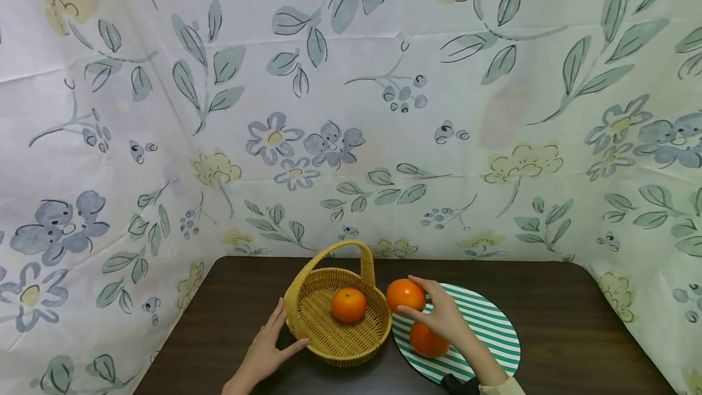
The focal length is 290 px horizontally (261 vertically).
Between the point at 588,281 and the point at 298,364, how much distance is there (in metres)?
0.740

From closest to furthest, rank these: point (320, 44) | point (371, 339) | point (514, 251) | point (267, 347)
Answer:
1. point (320, 44)
2. point (267, 347)
3. point (371, 339)
4. point (514, 251)

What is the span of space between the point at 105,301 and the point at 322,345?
1.321ft

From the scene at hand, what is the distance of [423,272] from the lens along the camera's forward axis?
0.842 metres

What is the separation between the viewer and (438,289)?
53.2cm

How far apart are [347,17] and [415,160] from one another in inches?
11.47

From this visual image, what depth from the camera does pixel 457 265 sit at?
845mm

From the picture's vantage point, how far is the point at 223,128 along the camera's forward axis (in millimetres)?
529

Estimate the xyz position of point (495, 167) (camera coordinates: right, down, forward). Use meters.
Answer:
(0.284, -0.066, 0.580)

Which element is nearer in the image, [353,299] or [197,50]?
[197,50]

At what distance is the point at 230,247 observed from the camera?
80.0 cm

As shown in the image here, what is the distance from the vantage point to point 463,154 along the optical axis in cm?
56.0

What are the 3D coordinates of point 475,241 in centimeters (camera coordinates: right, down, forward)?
(30.8, 12.3, 72.8)

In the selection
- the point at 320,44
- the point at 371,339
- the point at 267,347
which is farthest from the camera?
the point at 371,339

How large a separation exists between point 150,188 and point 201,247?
0.244 m

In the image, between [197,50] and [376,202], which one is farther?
[376,202]

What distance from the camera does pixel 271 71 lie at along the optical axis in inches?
18.35

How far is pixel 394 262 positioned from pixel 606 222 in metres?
0.521

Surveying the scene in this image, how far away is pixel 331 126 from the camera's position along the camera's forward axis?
53.2 centimetres

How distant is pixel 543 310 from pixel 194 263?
0.843 metres

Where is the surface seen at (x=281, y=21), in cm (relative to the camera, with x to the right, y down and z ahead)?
(-10.4, -29.3, 42.5)

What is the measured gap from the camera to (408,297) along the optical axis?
0.553 m
